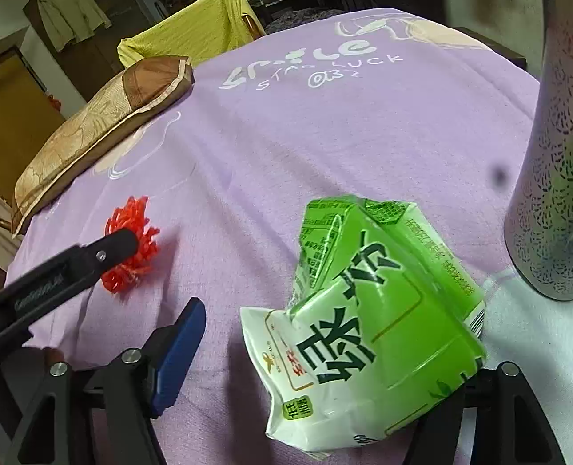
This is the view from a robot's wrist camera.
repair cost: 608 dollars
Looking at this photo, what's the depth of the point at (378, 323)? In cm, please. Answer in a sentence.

In camera coordinates, the point at (378, 323) has a depth of 6.5 centimeters.

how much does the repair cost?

the repair costs 608 dollars.

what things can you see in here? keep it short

green packet, red spiky thing, brown pillow, yellow cloth, purple sheet, silvery cylinder, black gripper

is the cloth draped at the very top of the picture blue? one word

yellow

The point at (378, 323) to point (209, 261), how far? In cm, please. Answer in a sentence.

The direct distance between the point at (378, 323) and point (209, 261) works out to 11.9 centimeters.

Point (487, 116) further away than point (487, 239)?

Yes.

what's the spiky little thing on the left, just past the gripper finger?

a red spiky ball

